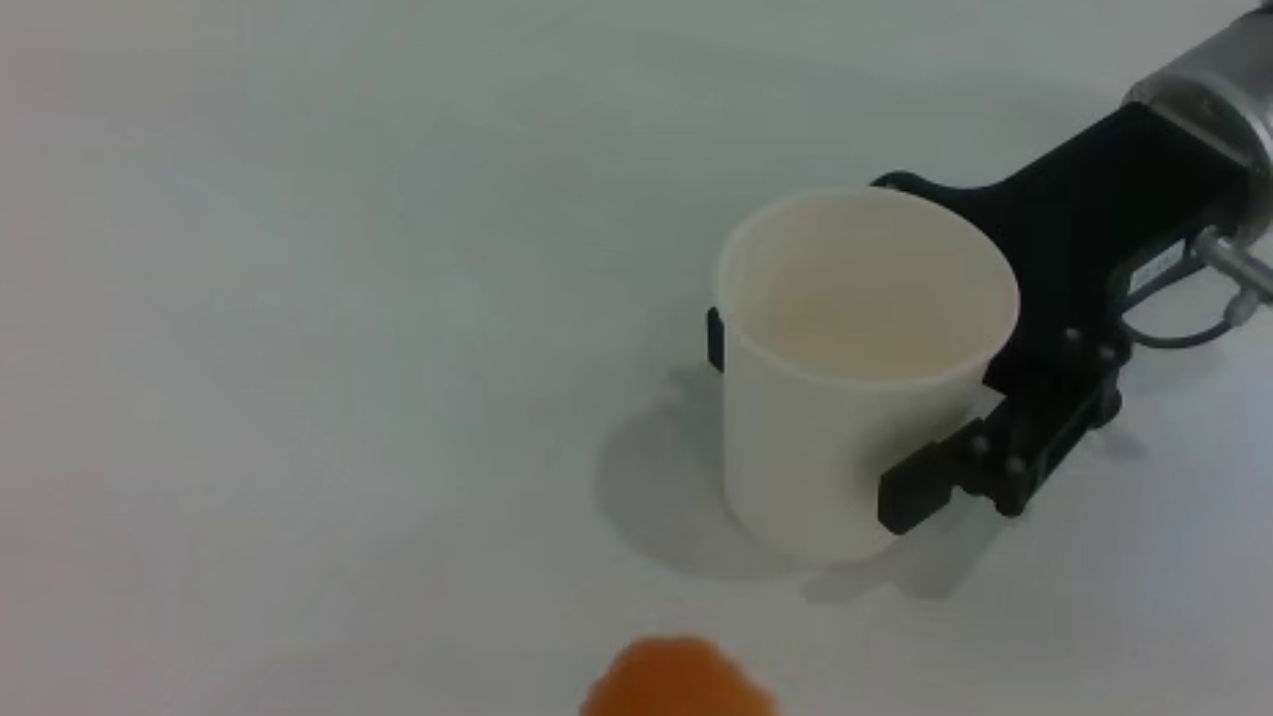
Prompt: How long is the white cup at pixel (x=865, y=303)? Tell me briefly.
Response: Roughly 3.8 inches at its longest.

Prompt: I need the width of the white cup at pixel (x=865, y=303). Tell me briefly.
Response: Maybe 2.6 inches.

